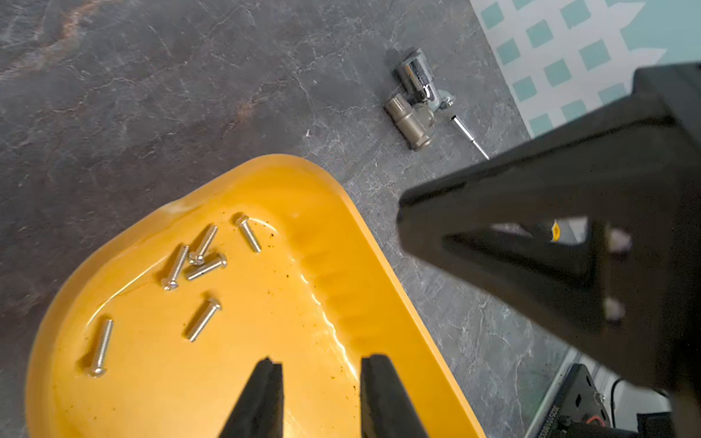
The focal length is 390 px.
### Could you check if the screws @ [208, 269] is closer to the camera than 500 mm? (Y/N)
Y.

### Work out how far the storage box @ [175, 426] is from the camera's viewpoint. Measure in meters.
0.205 m.

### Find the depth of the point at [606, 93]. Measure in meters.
0.560 m.

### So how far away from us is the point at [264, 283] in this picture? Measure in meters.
0.251 m.

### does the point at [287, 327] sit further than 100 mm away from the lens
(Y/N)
Y.

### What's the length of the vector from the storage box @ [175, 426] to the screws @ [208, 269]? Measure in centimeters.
7.3 cm.

